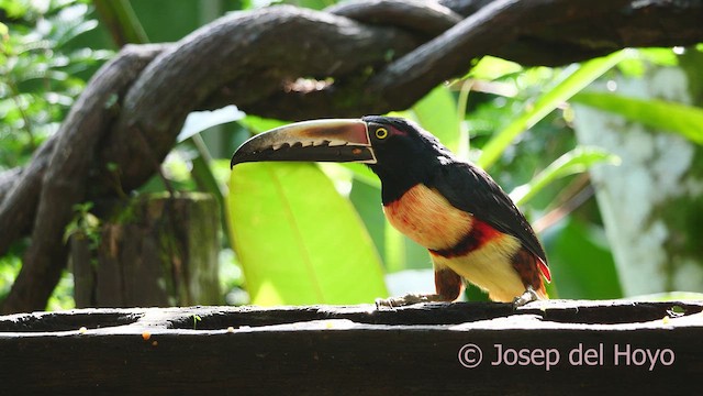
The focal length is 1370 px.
In this picture, how far from the camera is the bird? [cm] Tell me briefly. The camera depth at the bird is 99.6 cm.
